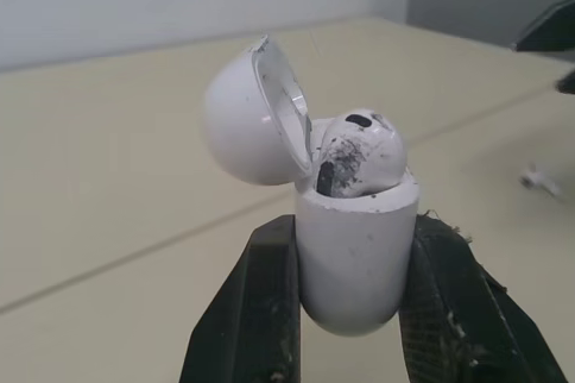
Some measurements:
- To grasp the rounded lid at pixel x=256, y=110, what opening width is needed?
A. 0.032 m B. 0.017 m
- B. 0.017 m
- How far off is the rounded lid at pixel x=256, y=110 from whoever took this picture?
A. 0.037 m B. 0.066 m
- B. 0.066 m
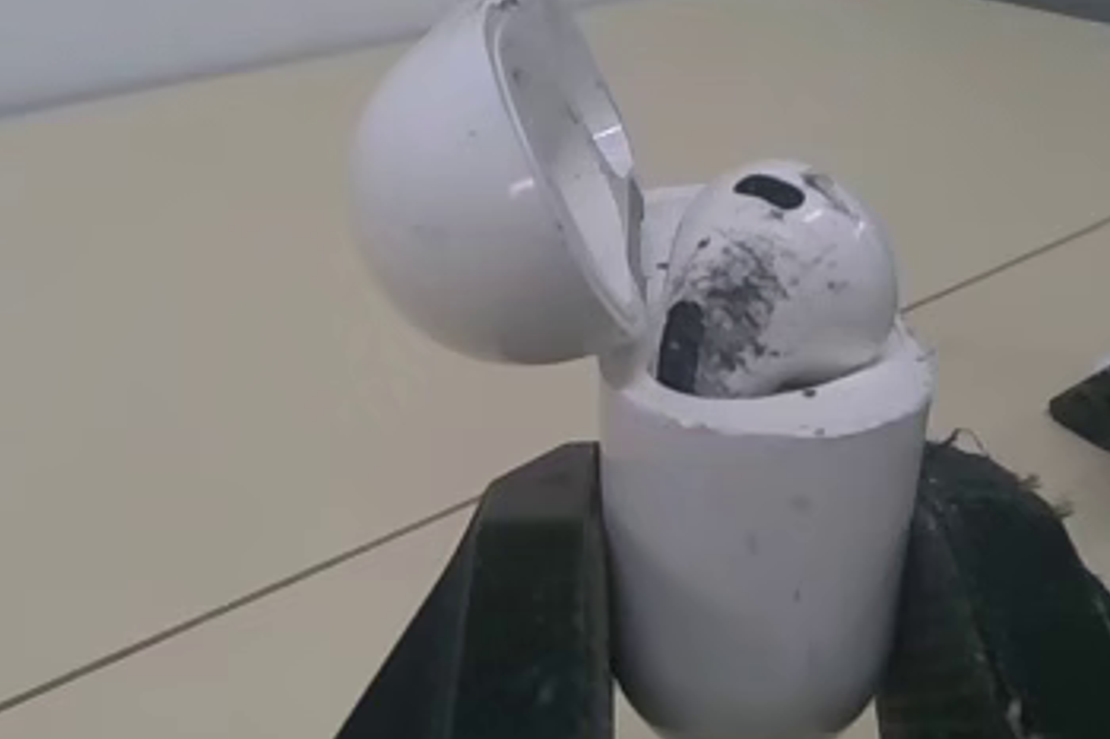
- To grasp the earbud at pixel x=778, y=290, what opening width is needed?
- 0.014 m
- How far off is the earbud at pixel x=778, y=290 from whoever took this picture?
A. 0.043 m B. 0.071 m
- B. 0.071 m
